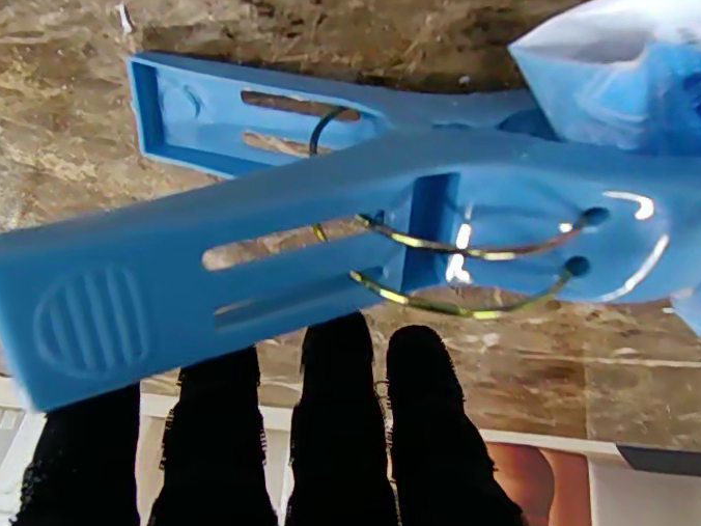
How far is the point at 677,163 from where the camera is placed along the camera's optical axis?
0.099 m

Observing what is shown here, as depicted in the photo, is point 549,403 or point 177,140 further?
point 549,403

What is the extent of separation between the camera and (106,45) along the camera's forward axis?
15.2 cm

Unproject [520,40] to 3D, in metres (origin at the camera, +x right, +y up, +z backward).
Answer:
(0.036, 0.047, -0.118)

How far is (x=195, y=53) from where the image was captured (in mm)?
149

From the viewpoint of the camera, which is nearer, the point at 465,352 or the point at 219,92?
the point at 219,92

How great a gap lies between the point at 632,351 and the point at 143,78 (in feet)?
0.818

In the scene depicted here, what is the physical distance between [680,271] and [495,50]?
64mm

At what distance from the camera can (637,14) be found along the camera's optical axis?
0.327ft

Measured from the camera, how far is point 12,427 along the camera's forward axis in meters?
0.664

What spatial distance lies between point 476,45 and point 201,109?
0.080 meters

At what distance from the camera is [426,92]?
5.84 inches

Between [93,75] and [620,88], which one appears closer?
[620,88]

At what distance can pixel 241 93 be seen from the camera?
155 millimetres

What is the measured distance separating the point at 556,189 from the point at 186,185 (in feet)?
0.471

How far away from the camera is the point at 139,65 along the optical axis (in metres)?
0.152

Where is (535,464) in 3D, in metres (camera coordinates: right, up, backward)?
(0.165, -0.179, -0.510)

